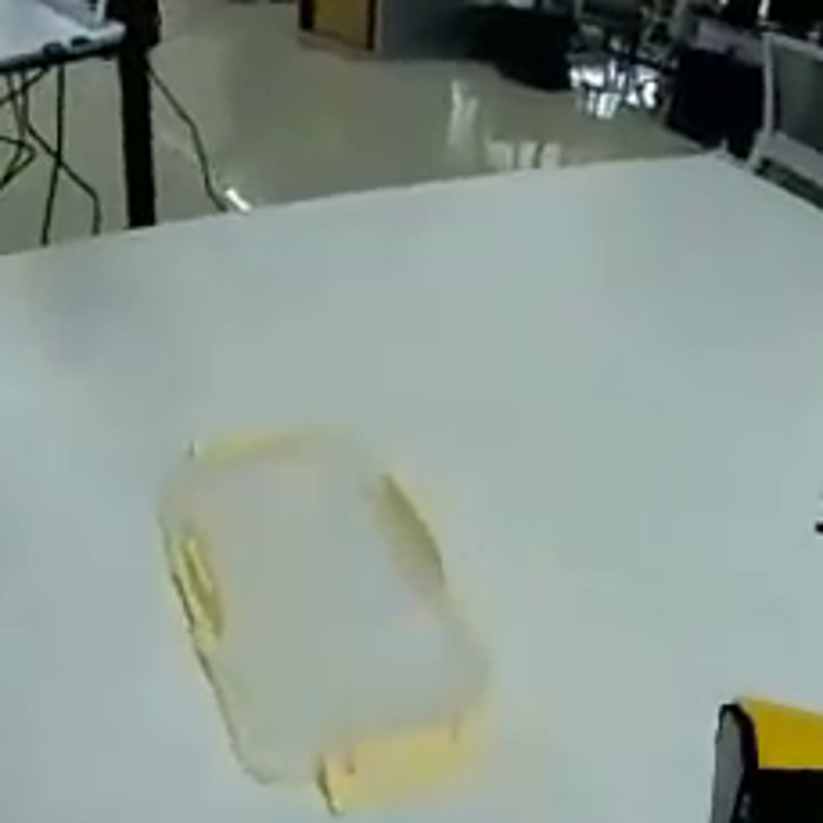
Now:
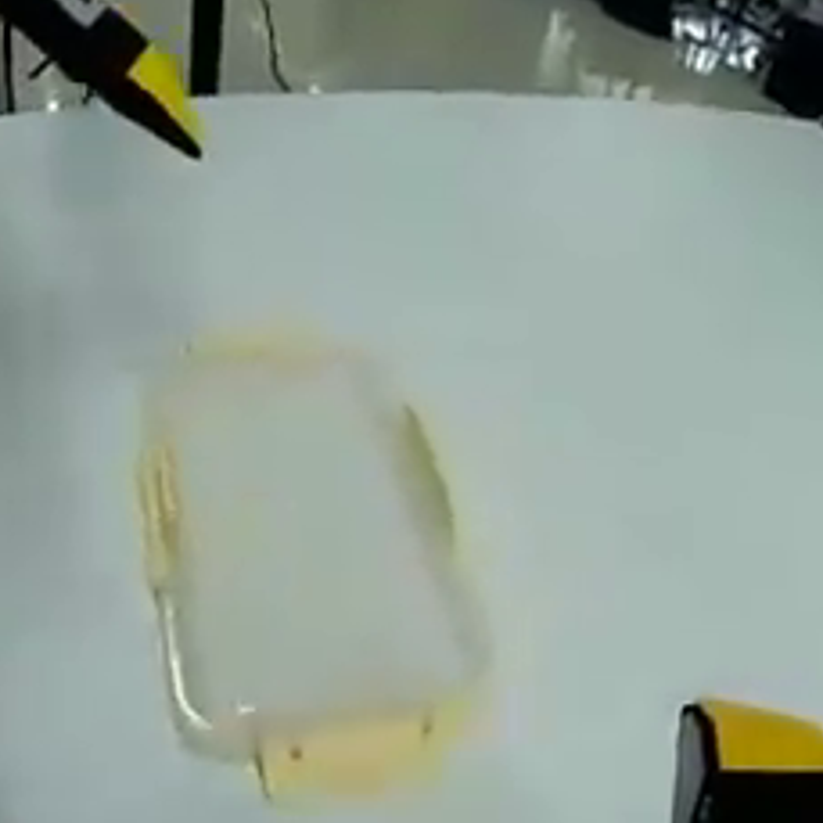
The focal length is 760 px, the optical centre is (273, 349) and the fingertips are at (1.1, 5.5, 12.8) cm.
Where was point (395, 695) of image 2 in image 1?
[421, 710]
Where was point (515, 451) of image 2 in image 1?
[486, 497]
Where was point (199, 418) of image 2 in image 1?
[214, 509]
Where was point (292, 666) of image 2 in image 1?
[328, 702]
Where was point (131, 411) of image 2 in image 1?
[148, 512]
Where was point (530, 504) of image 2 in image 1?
[506, 539]
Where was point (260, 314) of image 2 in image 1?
[244, 416]
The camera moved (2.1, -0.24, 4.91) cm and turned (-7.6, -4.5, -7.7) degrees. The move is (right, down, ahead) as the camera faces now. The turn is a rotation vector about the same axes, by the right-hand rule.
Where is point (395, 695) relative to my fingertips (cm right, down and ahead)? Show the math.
Same point in image 1: (421, 710)
Lens distortion: too large to triangulate
Depth by eye: about 22.8 cm
Right of the camera: about 4.0 cm
Down from the camera: about 11.3 cm
Offset = (right, down, depth) - fingertips = (4.0, 11.3, 22.8) - (1.1, 5.5, 12.8) = (2.9, 5.8, 10.0) cm
Between the fingers? no
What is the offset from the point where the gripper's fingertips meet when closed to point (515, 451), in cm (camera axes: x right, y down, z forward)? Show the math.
Same point in image 1: (486, 497)
Lens distortion: too large to triangulate
Depth by eye: about 31.7 cm
Right of the camera: about 10.5 cm
Down from the camera: about 4.4 cm
Offset = (right, down, depth) - fingertips = (10.5, 4.4, 31.7) - (1.1, 5.5, 12.8) = (9.4, -1.1, 18.9) cm
Between the fingers? no
